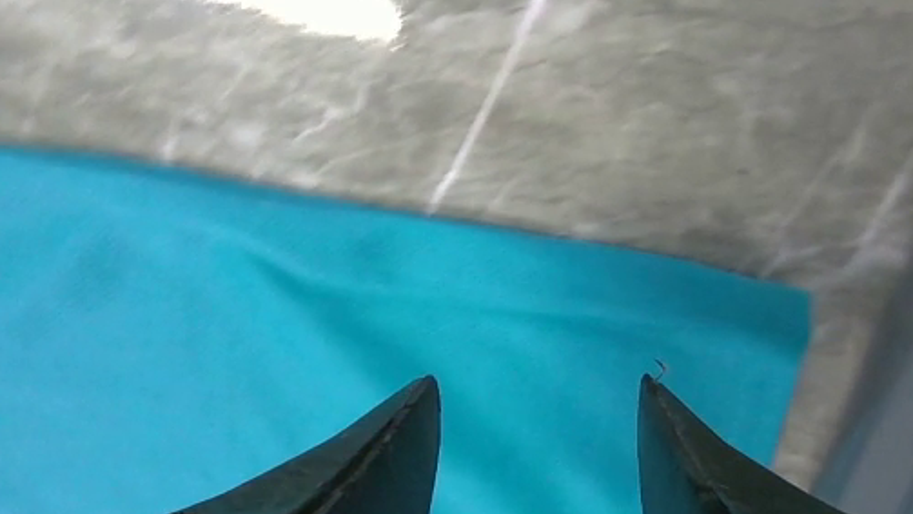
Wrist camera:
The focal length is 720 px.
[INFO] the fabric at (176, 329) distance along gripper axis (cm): 5.3
